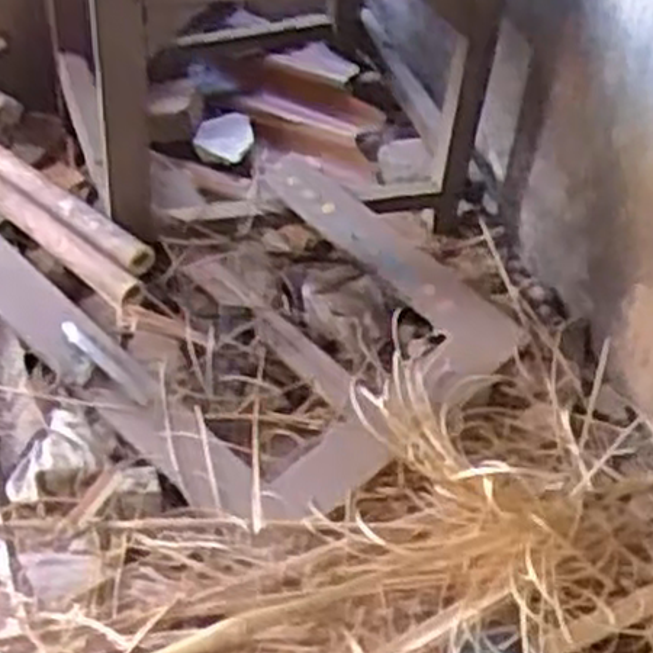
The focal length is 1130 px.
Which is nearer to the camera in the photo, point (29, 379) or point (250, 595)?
point (250, 595)

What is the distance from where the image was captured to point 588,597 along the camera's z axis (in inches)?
37.88

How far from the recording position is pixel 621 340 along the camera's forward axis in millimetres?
1180

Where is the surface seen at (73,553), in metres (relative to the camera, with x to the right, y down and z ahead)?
(-0.224, 0.203, 1.028)

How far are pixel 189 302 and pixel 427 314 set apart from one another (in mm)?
261

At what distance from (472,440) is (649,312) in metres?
0.227

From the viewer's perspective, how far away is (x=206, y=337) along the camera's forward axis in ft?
4.003

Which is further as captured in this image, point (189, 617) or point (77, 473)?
point (77, 473)

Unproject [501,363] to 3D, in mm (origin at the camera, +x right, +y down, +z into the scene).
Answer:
(186, 39, 1187)

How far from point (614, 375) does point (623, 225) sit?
16.4 cm

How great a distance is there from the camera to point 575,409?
46.69 inches

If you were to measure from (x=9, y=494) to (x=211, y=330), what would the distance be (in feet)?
0.877

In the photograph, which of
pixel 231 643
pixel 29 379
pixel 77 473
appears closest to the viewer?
pixel 231 643

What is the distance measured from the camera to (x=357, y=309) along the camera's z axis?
1.280 m

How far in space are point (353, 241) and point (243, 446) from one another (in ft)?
0.945

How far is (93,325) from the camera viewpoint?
4.084 feet

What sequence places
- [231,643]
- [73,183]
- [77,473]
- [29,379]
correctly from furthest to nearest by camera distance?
[73,183], [29,379], [77,473], [231,643]

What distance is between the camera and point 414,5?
1.561 meters

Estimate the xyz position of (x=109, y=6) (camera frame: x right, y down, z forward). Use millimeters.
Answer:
(-208, -308, 1110)

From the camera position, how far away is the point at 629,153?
3.661 ft

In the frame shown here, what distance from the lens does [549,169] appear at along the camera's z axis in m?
1.286

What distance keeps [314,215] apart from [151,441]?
0.348 metres
